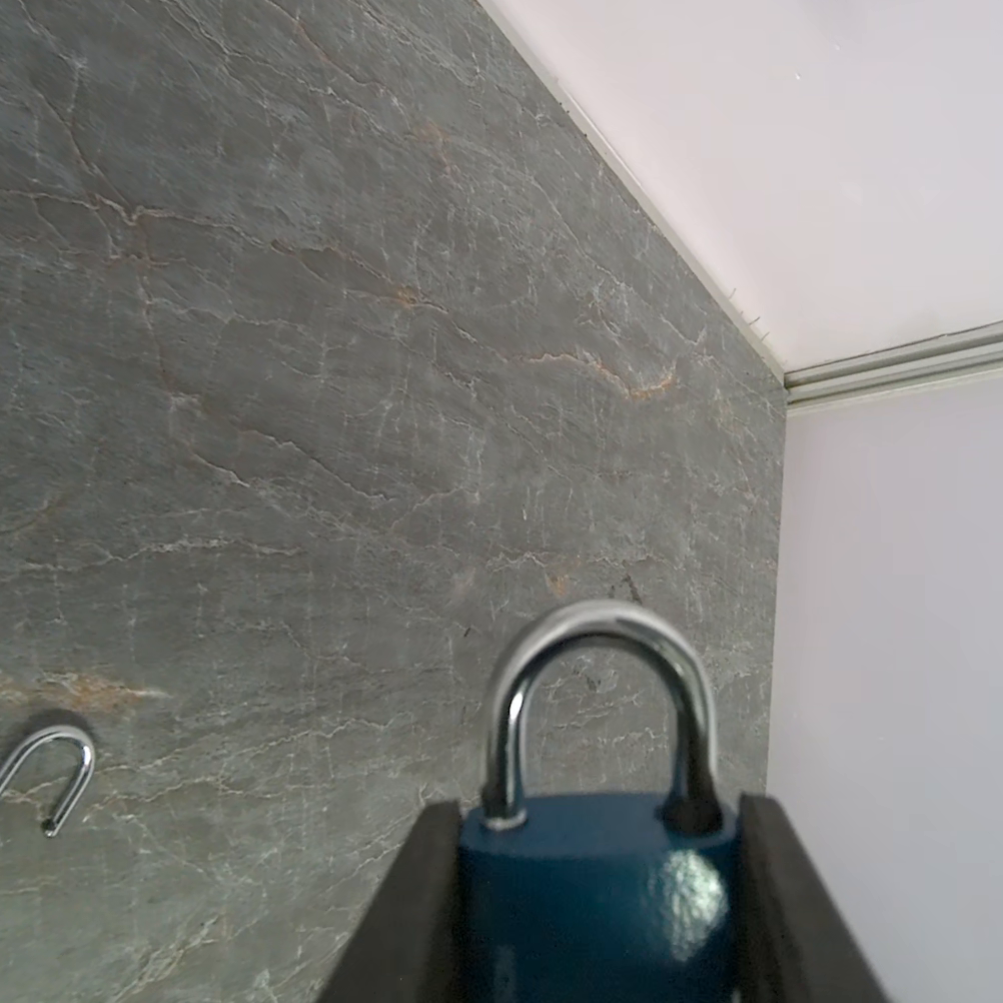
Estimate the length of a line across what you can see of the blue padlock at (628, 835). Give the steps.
Actual size: about 3.4 cm
Edges: (460, 835), (737, 835)
Apparent size = 737 - 460 = 277 px
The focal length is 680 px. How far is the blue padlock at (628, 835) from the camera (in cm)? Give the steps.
Depth = focal length * actual size / apparent size = 680 * 3.4 / 277 = 8.3 cm
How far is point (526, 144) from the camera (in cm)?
44.9
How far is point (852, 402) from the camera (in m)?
0.736
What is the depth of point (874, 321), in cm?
69.5
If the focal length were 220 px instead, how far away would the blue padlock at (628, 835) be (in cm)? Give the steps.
Depth = focal length * actual size / apparent size = 220 * 3.4 / 277 = 2.7 cm
